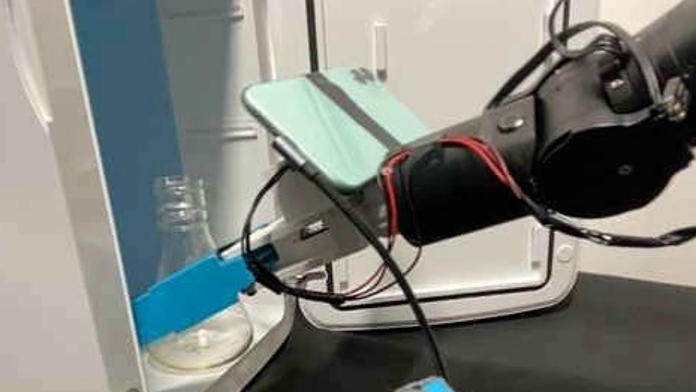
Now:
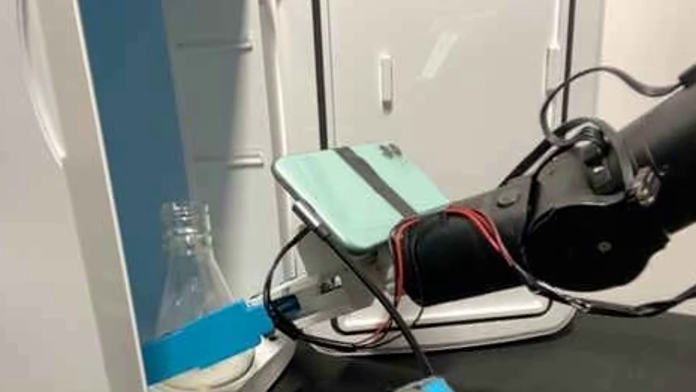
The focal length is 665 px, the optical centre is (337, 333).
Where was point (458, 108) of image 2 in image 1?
[454, 76]
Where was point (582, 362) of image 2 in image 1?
[582, 334]
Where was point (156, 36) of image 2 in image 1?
[145, 5]
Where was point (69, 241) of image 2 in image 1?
[58, 208]
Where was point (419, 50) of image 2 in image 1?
[414, 16]
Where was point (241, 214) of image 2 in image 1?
[235, 188]
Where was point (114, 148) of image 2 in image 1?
[104, 120]
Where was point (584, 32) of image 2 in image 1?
out of view
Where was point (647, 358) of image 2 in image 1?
[647, 329]
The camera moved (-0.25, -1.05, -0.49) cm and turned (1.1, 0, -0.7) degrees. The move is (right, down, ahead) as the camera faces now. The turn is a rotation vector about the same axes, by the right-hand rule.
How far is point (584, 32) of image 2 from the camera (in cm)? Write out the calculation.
In image 1: out of view, so can't triangulate
Estimated depth ≈ 54.8 cm
